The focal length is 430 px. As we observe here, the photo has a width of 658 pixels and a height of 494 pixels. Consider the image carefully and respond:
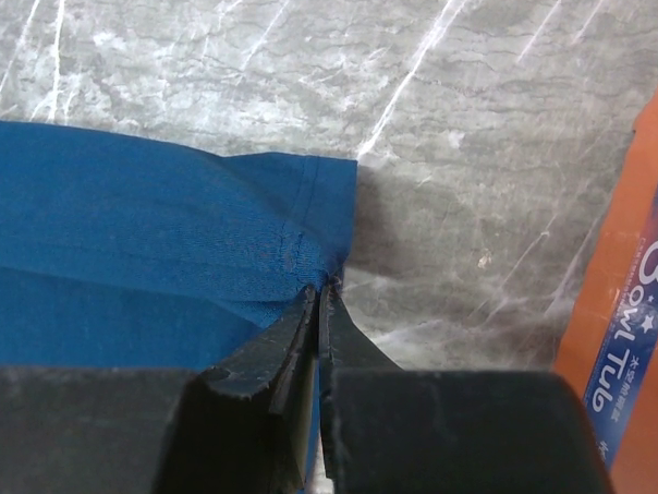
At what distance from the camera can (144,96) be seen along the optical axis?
0.755 feet

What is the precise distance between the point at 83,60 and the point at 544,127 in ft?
0.803

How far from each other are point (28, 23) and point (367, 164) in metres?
0.206

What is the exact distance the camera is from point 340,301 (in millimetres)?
129

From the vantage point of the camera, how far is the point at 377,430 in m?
0.031

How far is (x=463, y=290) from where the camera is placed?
8.30 inches

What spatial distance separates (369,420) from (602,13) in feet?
0.792

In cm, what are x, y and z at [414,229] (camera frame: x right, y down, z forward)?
(4.3, -0.9, 21.3)

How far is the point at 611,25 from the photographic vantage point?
196 millimetres

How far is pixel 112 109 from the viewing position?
233 mm

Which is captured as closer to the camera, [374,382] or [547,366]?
[374,382]

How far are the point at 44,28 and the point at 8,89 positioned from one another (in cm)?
4.0

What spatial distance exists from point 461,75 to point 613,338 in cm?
13.6

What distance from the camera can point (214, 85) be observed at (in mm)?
224

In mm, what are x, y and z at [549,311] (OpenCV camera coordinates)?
(107, 31, 205)

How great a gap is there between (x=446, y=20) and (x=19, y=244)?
234 millimetres

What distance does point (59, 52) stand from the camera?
0.774ft

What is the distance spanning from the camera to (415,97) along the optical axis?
8.28 inches

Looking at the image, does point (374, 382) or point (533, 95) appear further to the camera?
point (533, 95)

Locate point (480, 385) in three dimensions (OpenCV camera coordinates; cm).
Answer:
(1.2, 1.1, 3.3)
